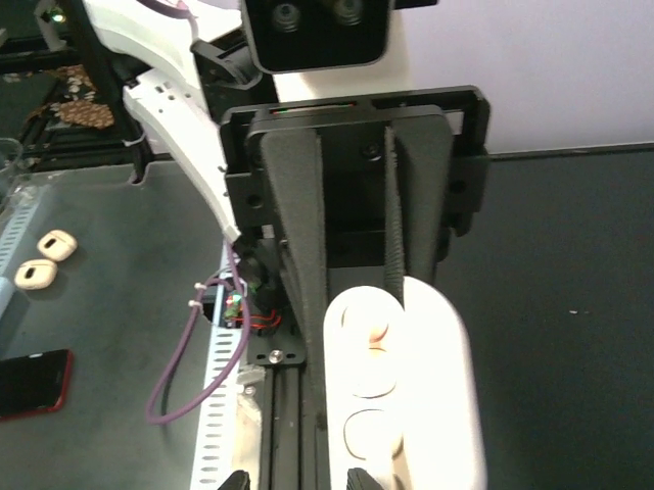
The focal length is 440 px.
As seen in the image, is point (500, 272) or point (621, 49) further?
point (621, 49)

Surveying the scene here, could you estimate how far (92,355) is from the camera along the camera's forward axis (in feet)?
1.722

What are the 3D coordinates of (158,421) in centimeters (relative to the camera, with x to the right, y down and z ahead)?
(-18.4, 19.3, 46.8)

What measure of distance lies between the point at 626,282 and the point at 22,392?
2.429 ft

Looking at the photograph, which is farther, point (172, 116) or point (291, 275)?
point (172, 116)

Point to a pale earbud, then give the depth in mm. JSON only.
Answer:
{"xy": [376, 328], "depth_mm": 119}

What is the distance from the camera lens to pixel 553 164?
2.344ft

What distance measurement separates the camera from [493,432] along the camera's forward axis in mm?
465

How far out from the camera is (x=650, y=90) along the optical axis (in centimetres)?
72.6

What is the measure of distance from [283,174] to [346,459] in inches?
3.34

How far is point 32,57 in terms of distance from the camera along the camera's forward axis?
3.293ft

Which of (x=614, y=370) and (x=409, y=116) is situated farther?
(x=614, y=370)

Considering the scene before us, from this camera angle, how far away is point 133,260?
0.619m

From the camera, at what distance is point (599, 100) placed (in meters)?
0.733

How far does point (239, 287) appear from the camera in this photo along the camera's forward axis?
478 mm

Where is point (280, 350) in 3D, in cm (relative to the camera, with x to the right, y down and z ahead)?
(-5.5, 12.4, 51.5)

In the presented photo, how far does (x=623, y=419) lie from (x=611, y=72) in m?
0.505

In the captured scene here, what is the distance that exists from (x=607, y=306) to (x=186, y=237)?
55.5cm
